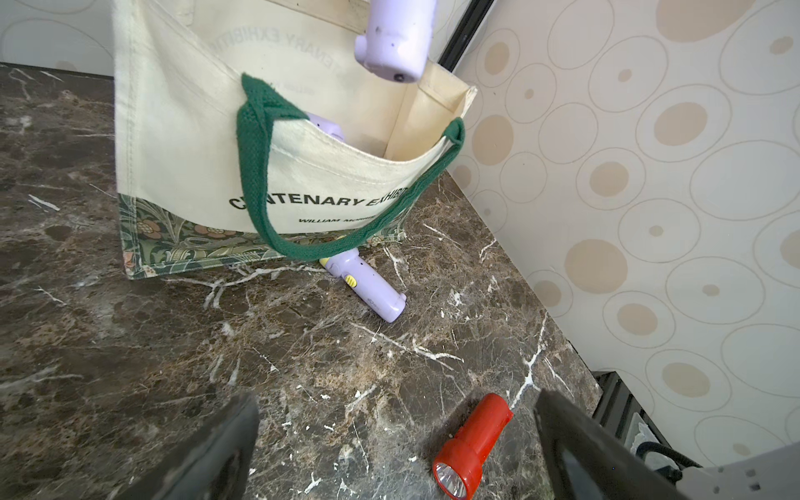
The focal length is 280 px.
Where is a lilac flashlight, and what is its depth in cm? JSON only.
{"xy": [393, 47], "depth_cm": 15.0}
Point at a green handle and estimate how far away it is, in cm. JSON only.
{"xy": [265, 108], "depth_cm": 14.3}
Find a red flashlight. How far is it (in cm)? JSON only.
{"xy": [459, 461], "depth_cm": 28.0}
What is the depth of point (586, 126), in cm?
51.9
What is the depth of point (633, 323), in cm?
52.4
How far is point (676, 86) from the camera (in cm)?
42.6
